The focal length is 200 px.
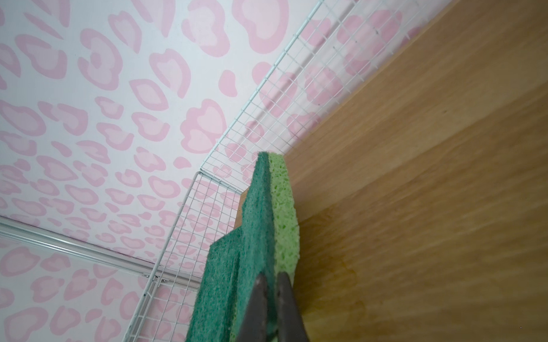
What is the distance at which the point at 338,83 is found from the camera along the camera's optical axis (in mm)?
300

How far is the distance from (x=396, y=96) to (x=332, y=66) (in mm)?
178

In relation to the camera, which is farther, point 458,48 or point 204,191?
point 204,191

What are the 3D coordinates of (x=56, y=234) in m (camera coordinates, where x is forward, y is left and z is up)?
(0.581, 0.654, -0.179)

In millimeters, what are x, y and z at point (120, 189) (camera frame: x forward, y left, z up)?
(472, 371, -42)

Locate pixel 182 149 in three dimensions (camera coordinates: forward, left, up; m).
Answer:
(0.394, 0.184, 0.039)

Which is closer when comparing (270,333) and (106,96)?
(270,333)

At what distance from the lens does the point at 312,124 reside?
344mm

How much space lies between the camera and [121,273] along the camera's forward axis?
655mm

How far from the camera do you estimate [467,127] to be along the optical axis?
9.2 cm

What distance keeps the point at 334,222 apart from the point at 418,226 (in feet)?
0.151

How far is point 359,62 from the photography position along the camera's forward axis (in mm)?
280

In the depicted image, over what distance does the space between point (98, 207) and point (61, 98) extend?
29.3cm

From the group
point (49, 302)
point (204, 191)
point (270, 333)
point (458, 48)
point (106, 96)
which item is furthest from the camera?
point (49, 302)

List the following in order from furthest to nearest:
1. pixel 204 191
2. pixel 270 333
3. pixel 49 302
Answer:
pixel 49 302 > pixel 204 191 > pixel 270 333

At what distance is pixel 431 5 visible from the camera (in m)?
0.238

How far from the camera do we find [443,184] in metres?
0.089

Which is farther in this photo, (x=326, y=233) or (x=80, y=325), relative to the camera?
(x=80, y=325)

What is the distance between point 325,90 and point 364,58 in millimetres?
62

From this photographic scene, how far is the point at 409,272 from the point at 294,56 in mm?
275

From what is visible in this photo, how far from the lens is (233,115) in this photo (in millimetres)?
343

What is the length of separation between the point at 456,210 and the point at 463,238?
1.1 cm

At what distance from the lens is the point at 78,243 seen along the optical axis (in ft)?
1.976
